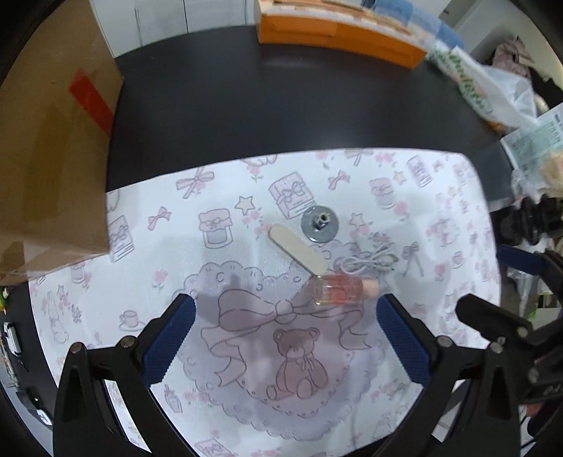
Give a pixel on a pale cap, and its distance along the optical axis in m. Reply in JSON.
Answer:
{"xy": [370, 288], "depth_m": 0.192}

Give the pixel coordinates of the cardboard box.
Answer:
(52, 147)

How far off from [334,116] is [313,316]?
0.240 meters

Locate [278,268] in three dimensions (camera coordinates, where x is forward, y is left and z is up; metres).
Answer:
(0.201, 0.007, -0.034)

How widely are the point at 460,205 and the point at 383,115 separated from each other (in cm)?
18.4

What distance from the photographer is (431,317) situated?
0.217m

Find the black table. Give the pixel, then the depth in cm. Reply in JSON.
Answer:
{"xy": [281, 105], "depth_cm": 24.0}

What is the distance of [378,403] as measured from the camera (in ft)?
0.620

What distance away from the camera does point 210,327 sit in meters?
0.181

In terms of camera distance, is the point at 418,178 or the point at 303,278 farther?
the point at 418,178

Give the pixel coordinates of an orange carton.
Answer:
[337, 39]

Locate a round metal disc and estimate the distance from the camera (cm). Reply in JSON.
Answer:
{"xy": [320, 223], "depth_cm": 20.1}

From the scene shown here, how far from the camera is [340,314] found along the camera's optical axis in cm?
20.1

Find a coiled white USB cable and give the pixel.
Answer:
(369, 258)

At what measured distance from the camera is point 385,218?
227mm

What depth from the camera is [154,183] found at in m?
0.196

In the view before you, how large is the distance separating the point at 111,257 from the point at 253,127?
0.216m

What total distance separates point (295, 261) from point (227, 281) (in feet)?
0.219

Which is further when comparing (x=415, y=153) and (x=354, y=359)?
(x=415, y=153)

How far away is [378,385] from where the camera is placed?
192mm

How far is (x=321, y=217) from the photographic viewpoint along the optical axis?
0.204 metres

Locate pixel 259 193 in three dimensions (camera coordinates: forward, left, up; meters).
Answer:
(0.211, 0.026, 0.038)
